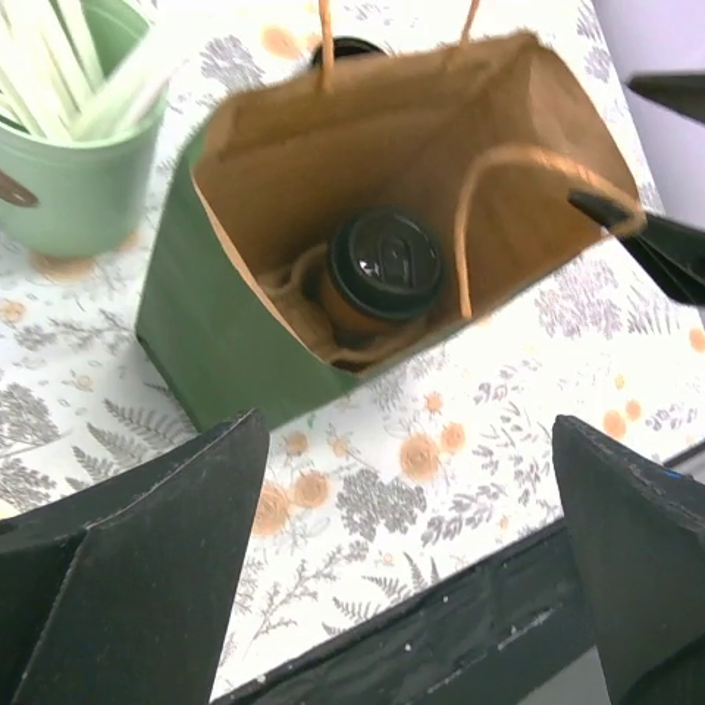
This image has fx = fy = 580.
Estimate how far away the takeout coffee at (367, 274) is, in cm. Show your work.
Real size ≈ 9.4 cm
Endpoints: (319, 294), (438, 246)
Size in pixels = √((438 - 319)² + (294 - 246)²) = 128 px
Depth = focal length · real size / size in pixels = 580 · 9.4 / 128 = 42.6 cm
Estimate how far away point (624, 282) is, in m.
0.722
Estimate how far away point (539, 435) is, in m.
0.600
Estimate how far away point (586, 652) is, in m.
0.575
